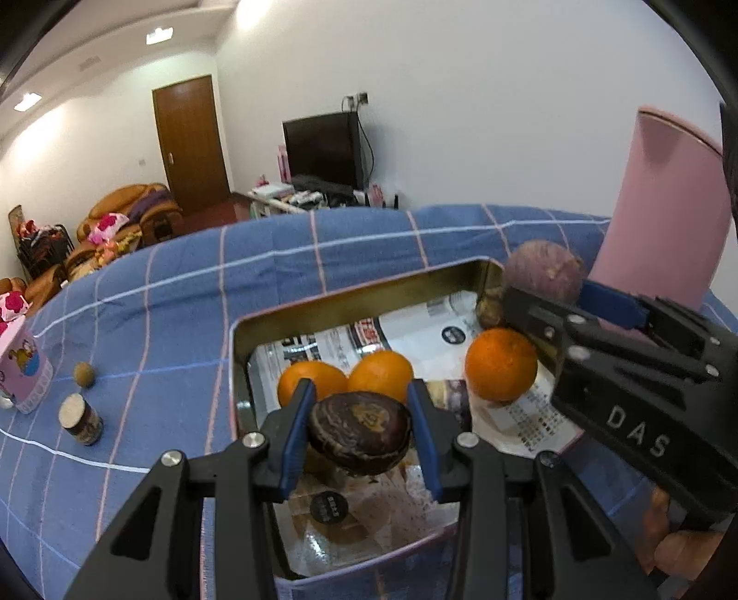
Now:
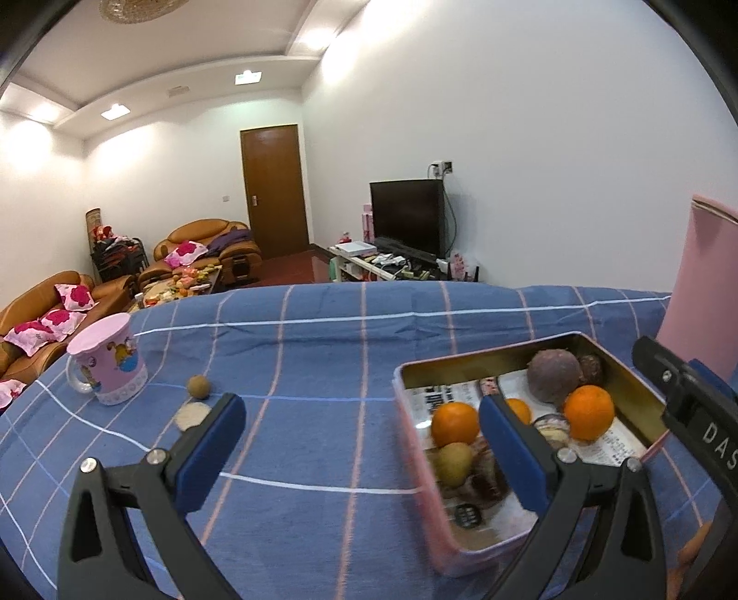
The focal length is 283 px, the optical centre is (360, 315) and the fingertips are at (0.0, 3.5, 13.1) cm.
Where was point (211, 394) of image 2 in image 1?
[96, 379]
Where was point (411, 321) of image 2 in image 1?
[271, 262]
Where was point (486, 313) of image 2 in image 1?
[363, 241]
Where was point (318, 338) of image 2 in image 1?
[179, 297]
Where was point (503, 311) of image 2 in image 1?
[386, 237]
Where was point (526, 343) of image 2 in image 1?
[415, 273]
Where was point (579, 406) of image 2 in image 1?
[485, 357]
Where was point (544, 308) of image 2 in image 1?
[442, 229]
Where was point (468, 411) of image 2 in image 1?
[323, 371]
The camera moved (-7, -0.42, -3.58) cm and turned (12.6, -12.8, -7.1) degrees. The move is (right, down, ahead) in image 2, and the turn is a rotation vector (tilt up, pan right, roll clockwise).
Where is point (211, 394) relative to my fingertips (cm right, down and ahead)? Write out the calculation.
Match in image 1: (96, 379)
Lens distortion: too large to triangulate
Depth by eye ≈ 25.5 cm
Right of the camera ≈ -15.5 cm
Down from the camera ≈ 8.1 cm
From the fingertips = (right, down, depth) − fingertips = (-15.5, 8.1, 25.5) − (0.0, 3.5, 13.1) = (-15.5, 4.6, 12.4) cm
Between the fingers? no
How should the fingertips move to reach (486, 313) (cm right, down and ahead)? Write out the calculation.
Match in image 1: (363, 241)
Lens distortion: too large to triangulate
Depth by eye ≈ 27.5 cm
Right of the camera ≈ 13.1 cm
Down from the camera ≈ -0.2 cm
From the fingertips = (right, down, depth) − fingertips = (13.1, -0.2, 27.5) − (0.0, 3.5, 13.1) = (13.1, -3.7, 14.4) cm
Between the fingers? no
